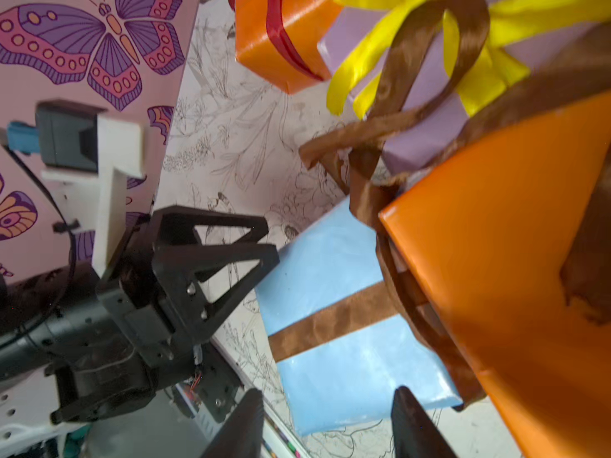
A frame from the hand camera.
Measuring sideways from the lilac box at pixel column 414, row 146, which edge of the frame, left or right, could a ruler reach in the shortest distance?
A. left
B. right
B. right
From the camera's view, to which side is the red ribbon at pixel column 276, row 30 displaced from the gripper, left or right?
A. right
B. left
B. left
